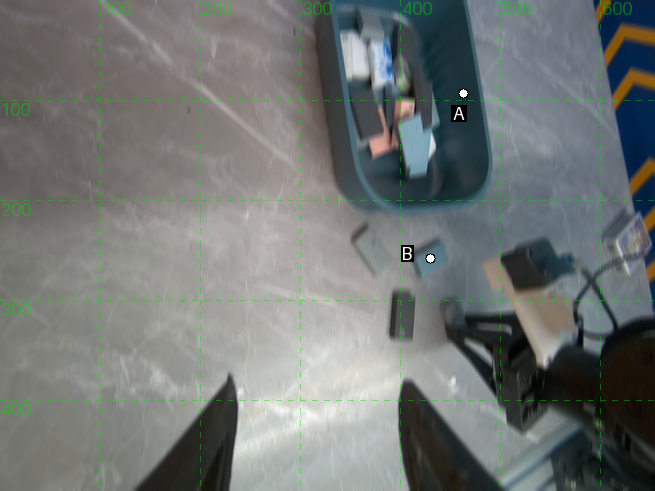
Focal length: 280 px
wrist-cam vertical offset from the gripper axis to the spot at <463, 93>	up by 0.087 meters
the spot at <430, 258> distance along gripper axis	0.216 meters
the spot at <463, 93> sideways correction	right by 0.158 meters
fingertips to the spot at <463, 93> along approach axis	0.276 meters
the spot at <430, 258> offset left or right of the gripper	right by 0.128 meters
